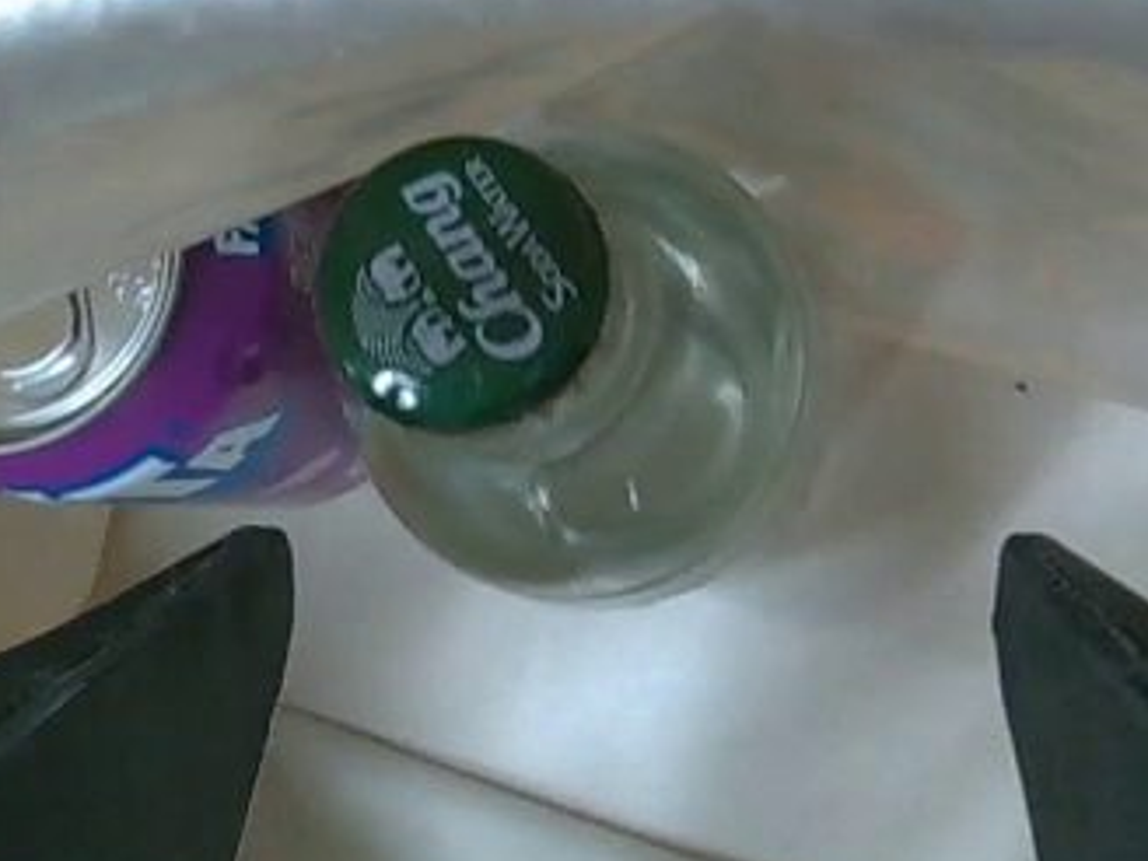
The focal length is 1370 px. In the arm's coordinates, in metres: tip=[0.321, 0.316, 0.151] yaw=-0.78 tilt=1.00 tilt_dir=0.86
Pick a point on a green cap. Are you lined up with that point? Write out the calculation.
Green cap: at (463, 281)
Where the gripper would land if it went straight down: (665, 569)
Error right in the image ≈ -0.011 m
Error up in the image ≈ 0.024 m
Image right, in the arm's axes = (cos(yaw), sin(yaw)) = (cos(-0.78), sin(-0.78)) = (0.711, -0.703)
Image up, in the arm's axes = (-sin(yaw), cos(yaw)) = (0.703, 0.711)
Move = error right · image right + error up · image up = -0.011 · (0.711, -0.703) + 0.024 · (0.703, 0.711) = (0.009, 0.025) m
Target = tip + move = (0.321, 0.316) + (0.009, 0.025) = (0.330, 0.341) m
Distance to move = √(0.009² + 0.025²) = 0.027 m
Lined up (within 0.02 m)? 0.027 ≥ 0.02, so no
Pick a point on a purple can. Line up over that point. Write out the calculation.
Purple can: at (61, 393)
Where the gripper would land if it went straight down: (665, 569)
Error right in the image ≈ -0.083 m
Error up in the image ≈ 0.022 m
Image right, in the arm's axes = (cos(yaw), sin(yaw)) = (cos(-0.78), sin(-0.78)) = (0.711, -0.703)
Image up, in the arm's axes = (-sin(yaw), cos(yaw)) = (0.703, 0.711)
Move = error right · image right + error up · image up = -0.083 · (0.711, -0.703) + 0.022 · (0.703, 0.711) = (-0.044, 0.074) m
Target = tip + move = (0.321, 0.316) + (-0.044, 0.074) = (0.277, 0.390) m
Distance to move = √((-0.044)² + 0.074²) = 0.086 m
Already lined up (within 0.02 m)? 0.086 ≥ 0.02, so no
